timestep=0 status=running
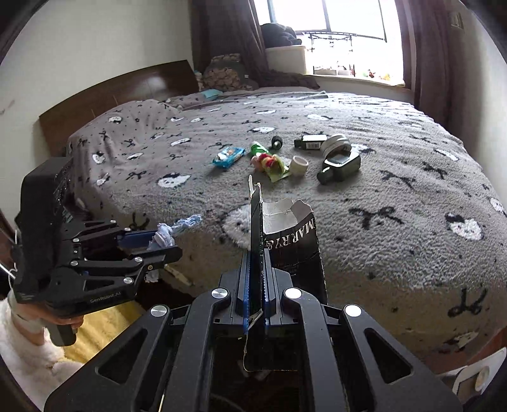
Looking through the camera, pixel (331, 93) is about 114.8 cm away.
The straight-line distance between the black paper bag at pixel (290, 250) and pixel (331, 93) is 142.5 cm.
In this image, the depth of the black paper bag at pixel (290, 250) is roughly 14.2 cm.
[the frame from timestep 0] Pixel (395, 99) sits 116.8 cm from the camera.
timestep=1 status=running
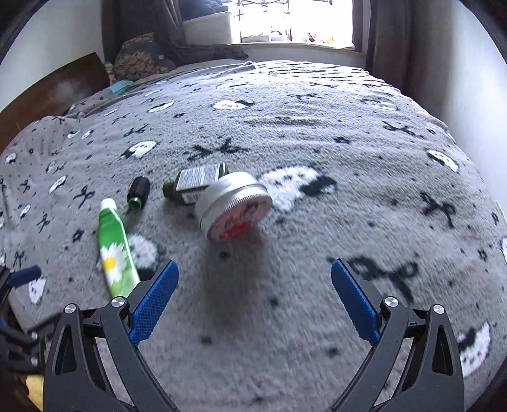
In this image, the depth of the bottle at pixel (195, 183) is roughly 21.1 cm.
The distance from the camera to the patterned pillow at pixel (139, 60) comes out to 100.7 cm.
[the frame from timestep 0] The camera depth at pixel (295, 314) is 6.9 cm.
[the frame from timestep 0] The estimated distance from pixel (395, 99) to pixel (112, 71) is 233.5 cm.
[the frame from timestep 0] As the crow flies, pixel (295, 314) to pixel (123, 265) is 13.8 cm.
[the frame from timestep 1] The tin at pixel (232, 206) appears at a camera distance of 14.4 cm.
